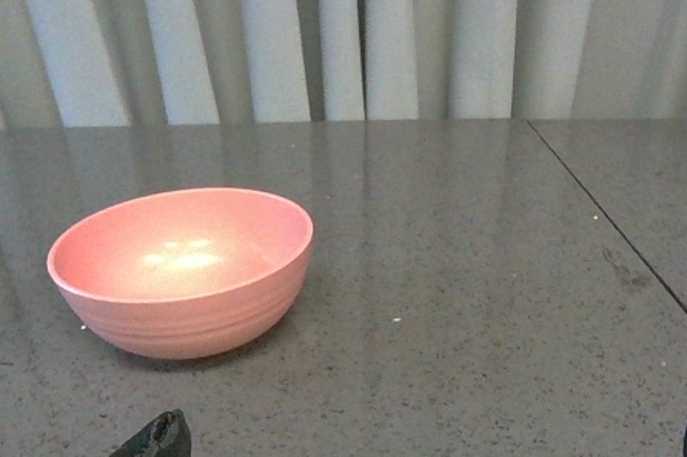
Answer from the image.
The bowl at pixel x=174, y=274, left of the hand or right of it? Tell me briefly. Going by the photo, left.
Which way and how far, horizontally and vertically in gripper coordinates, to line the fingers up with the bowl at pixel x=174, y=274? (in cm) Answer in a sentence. Move the gripper 13.1 centimeters to the left and 11.8 centimeters down.
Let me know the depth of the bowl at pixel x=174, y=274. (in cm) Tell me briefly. Somewhere near 38.6 centimeters.
